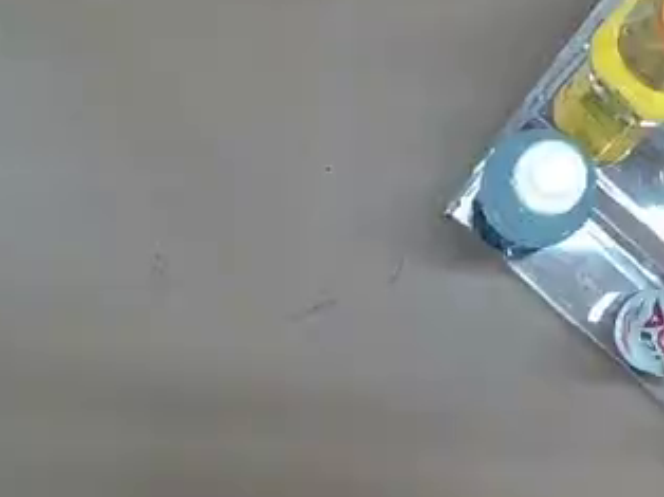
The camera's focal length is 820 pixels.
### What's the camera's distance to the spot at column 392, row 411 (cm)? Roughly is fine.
66 cm

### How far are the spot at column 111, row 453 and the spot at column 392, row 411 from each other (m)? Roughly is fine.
0.23 m

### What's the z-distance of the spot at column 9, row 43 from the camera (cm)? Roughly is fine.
72 cm

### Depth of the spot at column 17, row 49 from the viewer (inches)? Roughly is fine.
28 in

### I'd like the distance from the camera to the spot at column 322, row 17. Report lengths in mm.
686 mm

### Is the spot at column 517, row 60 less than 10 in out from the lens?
nope

